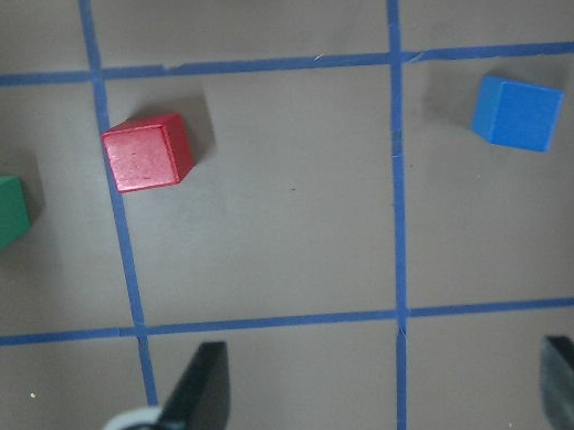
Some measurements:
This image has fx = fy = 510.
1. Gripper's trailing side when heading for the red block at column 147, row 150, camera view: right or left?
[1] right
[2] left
[1] right
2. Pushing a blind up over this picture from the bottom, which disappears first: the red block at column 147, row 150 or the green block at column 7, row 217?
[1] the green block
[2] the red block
[1] the green block
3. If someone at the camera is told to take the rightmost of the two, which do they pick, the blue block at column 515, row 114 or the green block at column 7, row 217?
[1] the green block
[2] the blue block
[2] the blue block
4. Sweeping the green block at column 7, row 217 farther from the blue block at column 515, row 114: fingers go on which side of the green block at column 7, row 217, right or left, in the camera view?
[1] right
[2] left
[1] right
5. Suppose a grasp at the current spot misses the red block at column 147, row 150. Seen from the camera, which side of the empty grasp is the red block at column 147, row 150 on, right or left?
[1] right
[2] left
[2] left
